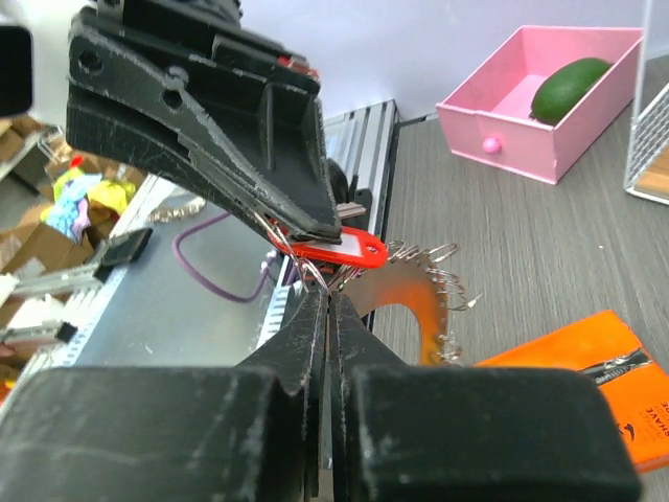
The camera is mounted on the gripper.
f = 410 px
pixel (21,257) camera depth:
81 inches
lens-to-pixel (244,166) distance:
6 inches
greater camera distance (pixel (507,383), pixel (298,232)):
pixel (298,232)
how much farther pixel (627,243) is than pixel (201,40):
7 inches
